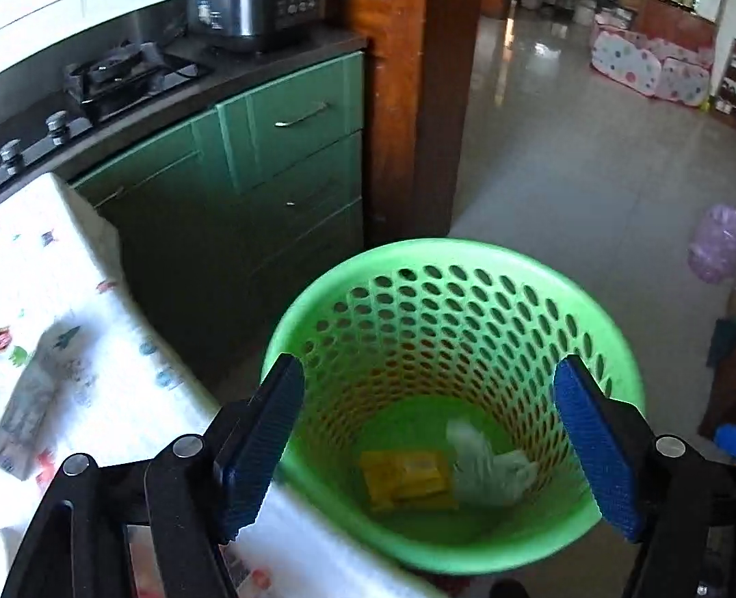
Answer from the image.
* **the gas hob at pixel 111,76 / the surface at 684,131 distance (cm):** 332
* **closer: the surface at 488,141 or the surface at 376,403:** surface at 376,403
* **table position in the image:** 84,302
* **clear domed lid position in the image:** not in the image
* **the green perforated basket at pixel 460,302 camera range (cm):** 40
